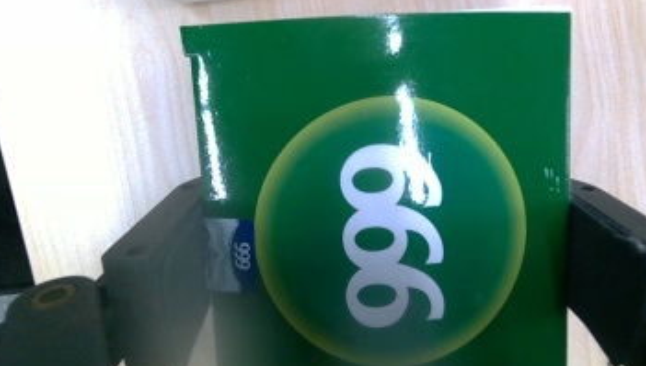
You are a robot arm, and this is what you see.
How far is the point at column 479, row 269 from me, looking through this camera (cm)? 7.9 centimetres.
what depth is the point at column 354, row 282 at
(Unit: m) 0.081 metres.
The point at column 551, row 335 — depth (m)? 0.081 metres.
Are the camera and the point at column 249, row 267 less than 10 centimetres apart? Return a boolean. True
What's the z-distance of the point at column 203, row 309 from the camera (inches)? 3.3 inches.
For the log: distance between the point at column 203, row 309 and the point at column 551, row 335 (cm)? 7.2 centimetres.
